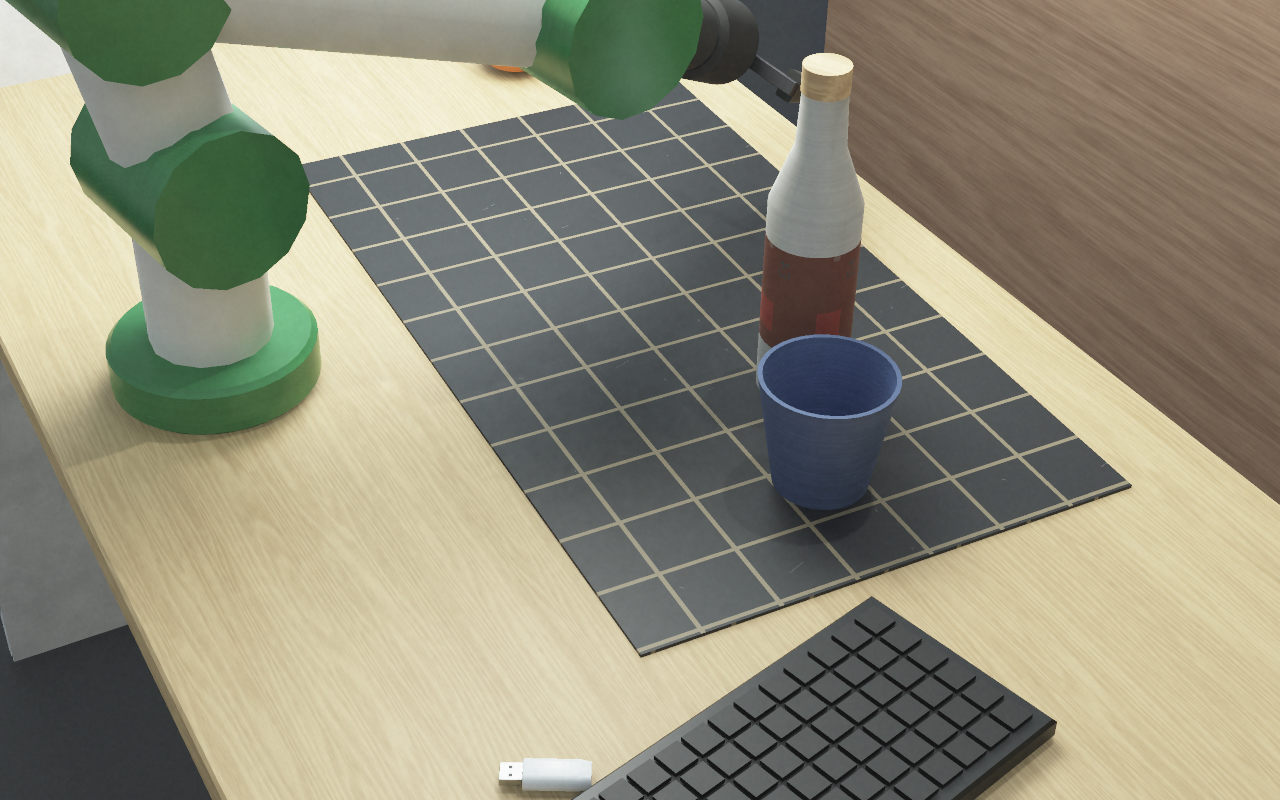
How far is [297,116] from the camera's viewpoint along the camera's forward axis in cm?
152.6

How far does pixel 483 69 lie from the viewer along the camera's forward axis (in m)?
1.599

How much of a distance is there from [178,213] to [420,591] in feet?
0.857

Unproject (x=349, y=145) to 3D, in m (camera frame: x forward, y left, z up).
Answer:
(1.488, 0.232, 0.203)

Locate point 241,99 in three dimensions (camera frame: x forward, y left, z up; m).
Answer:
(1.548, 0.331, 0.250)

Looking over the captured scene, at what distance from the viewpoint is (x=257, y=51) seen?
1619 millimetres

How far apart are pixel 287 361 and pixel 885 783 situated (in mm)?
481

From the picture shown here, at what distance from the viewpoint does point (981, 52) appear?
69.56 inches

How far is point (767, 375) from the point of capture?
112.4 centimetres

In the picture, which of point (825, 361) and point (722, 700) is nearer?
point (722, 700)

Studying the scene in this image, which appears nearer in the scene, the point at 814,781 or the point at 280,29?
the point at 814,781

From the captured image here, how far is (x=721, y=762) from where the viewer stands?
3.104ft

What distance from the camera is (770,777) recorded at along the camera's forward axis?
0.939 m

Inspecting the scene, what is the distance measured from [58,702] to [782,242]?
1038 mm

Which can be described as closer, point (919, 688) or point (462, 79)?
point (919, 688)

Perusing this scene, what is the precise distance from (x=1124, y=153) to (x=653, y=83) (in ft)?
2.067

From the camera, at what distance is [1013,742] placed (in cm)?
96.5
